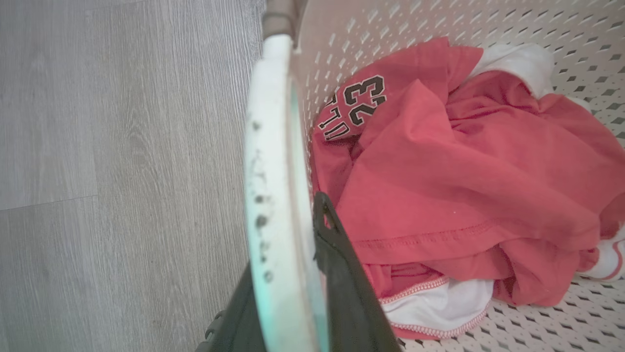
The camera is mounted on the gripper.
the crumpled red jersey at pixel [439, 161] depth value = 0.121 m
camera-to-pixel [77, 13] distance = 0.384 m
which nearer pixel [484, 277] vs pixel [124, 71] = pixel [484, 277]
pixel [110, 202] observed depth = 0.365 m
